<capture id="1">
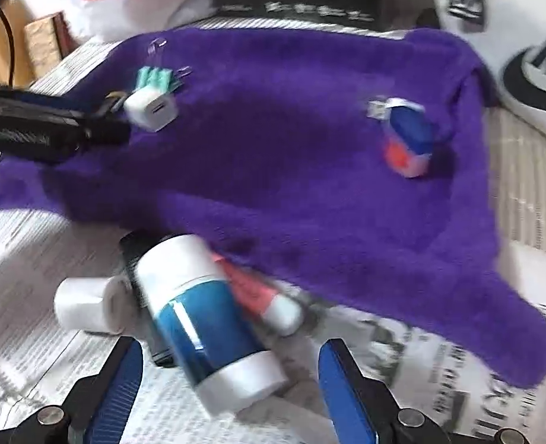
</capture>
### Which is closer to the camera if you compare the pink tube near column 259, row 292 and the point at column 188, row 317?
point at column 188, row 317

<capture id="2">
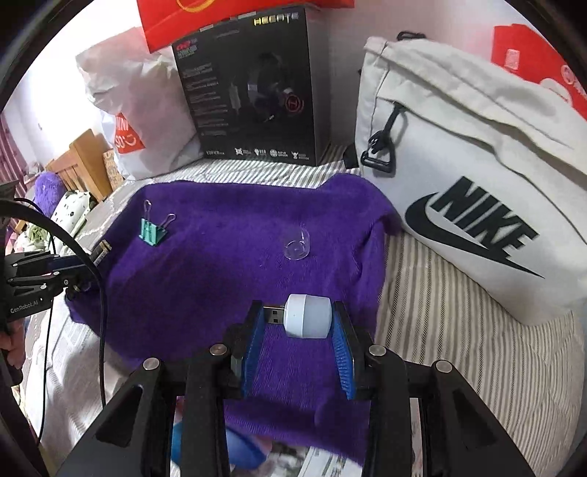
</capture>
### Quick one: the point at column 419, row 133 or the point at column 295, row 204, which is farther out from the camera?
point at column 295, row 204

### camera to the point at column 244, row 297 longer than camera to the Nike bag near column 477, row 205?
yes

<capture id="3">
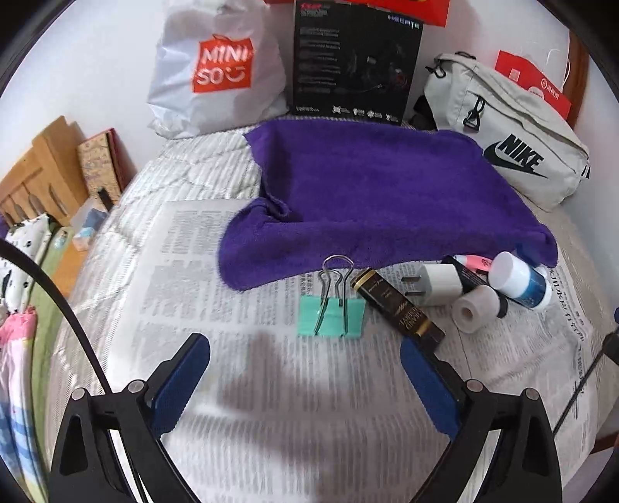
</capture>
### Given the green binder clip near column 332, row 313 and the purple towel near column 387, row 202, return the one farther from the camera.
purple towel

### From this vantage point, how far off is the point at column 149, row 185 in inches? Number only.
10

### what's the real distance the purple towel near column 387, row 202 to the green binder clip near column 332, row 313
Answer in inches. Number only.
6

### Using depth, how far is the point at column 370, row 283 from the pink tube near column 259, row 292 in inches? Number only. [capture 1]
2

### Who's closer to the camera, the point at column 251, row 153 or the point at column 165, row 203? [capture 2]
point at column 165, row 203

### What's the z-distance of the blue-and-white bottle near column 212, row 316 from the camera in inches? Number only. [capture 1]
5

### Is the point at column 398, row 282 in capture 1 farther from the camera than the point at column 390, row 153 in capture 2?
no

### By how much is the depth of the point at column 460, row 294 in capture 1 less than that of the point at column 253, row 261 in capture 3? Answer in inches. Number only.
1

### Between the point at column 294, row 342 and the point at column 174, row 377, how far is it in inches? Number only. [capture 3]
3

